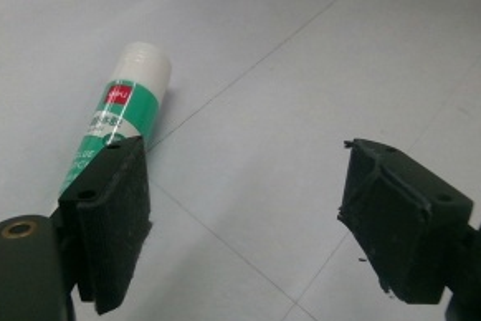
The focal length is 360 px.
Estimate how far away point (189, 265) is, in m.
0.143
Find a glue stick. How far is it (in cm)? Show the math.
Position in the image: (136, 86)
Opposite edges: (94, 112), (148, 136)
Apparent span = √((148 − 94)² + (136 − 112)²) = 59 px
Physical span ≈ 2.4 cm
Distance = focal length × physical span / apparent span = 360 × 2.4 / 59 = 14.6 cm
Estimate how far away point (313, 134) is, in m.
0.177
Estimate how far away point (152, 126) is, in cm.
17.3
